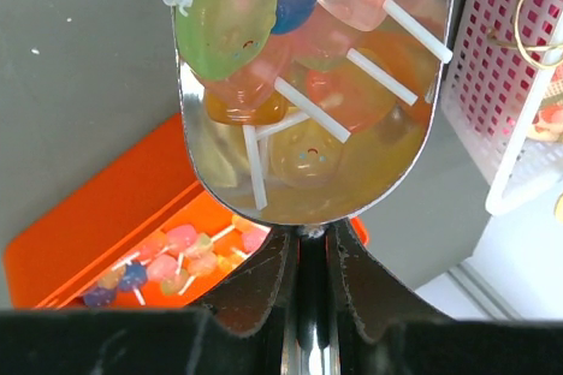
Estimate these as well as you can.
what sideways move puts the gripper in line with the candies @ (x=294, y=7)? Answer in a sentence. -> I'd say 0.4cm to the left.
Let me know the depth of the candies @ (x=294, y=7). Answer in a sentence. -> Its depth is about 11.1cm.
